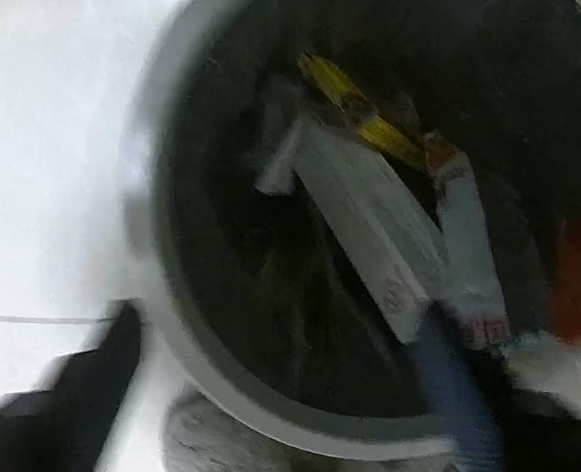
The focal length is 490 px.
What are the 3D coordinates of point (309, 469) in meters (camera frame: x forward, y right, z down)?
(0.494, 0.022, 0.256)

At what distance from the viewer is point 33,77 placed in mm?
396

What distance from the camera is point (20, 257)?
0.442 metres

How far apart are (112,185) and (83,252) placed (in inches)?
2.92

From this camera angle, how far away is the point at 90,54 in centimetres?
39.7

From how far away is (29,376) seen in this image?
48.0 cm

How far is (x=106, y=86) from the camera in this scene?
407 mm

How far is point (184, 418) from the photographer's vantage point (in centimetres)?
47.4

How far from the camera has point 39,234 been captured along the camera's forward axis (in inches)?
17.26

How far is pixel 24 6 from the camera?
37.5 cm

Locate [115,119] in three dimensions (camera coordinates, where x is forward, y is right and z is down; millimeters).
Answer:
(416, -158, -103)

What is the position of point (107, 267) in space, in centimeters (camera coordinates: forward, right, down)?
(45.4, -17.7, 3.3)

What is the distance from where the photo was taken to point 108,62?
40.1 cm
